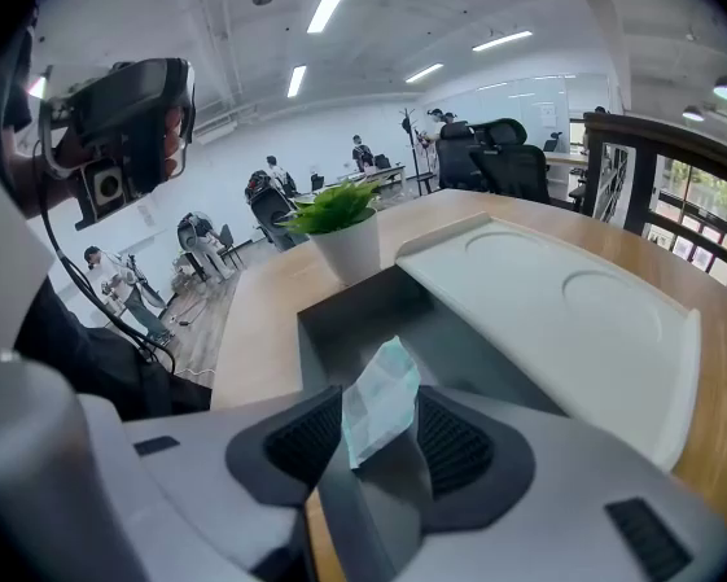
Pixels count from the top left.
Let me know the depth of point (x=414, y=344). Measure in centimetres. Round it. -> 19 cm
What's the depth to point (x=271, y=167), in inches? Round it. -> 137 in
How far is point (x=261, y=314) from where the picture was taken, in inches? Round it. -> 13 in
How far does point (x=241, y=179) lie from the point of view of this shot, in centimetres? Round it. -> 384 cm
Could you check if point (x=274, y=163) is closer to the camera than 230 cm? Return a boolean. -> false
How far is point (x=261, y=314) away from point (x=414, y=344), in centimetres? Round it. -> 28 cm
